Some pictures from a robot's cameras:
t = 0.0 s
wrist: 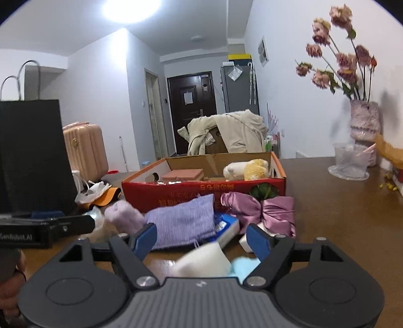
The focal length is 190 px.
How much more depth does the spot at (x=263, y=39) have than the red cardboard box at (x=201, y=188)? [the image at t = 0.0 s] about 1.3 metres
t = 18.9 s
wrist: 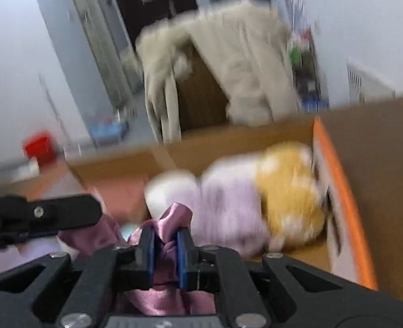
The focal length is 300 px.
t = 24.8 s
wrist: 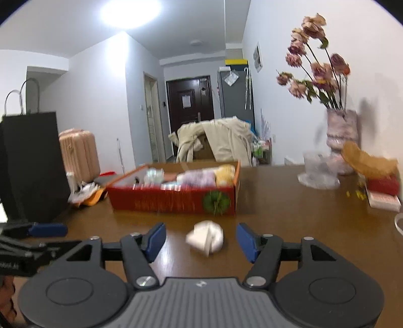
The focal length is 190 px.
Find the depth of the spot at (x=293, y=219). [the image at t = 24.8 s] about 0.3 metres
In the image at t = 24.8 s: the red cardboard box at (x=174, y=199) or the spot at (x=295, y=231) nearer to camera the spot at (x=295, y=231)
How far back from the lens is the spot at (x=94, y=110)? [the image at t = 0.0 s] about 2.6 metres
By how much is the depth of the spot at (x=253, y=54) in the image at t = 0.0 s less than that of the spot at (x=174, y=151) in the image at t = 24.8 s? 2.6 metres
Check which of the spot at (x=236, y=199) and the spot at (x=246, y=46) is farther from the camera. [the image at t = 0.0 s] the spot at (x=246, y=46)
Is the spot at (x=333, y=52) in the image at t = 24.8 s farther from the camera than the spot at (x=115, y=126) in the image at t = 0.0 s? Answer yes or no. no
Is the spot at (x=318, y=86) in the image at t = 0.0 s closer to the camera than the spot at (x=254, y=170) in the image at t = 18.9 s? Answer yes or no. no
